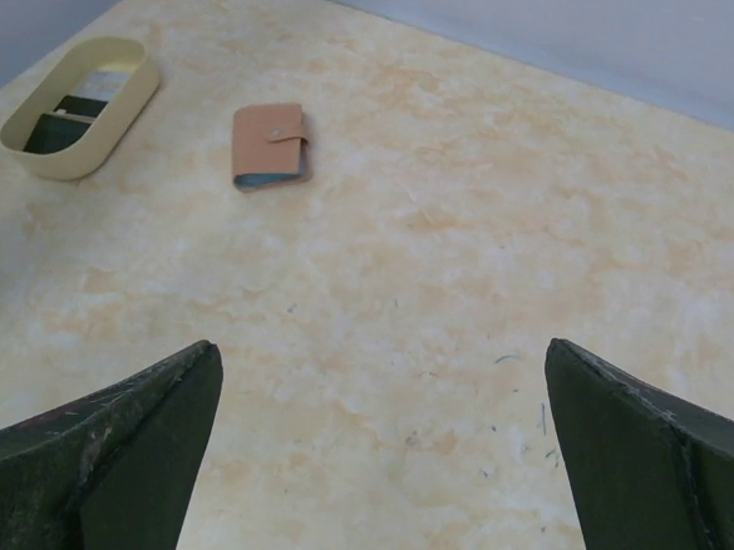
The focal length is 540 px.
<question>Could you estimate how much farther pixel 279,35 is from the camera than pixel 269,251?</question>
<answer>That's about 17.2 cm.</answer>
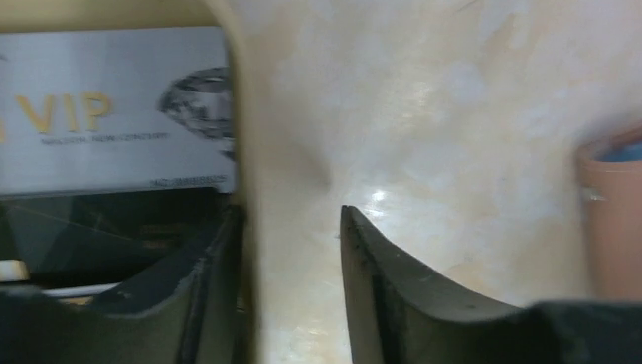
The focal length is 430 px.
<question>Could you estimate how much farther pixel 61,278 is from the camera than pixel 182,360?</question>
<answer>That's about 8.1 cm.</answer>
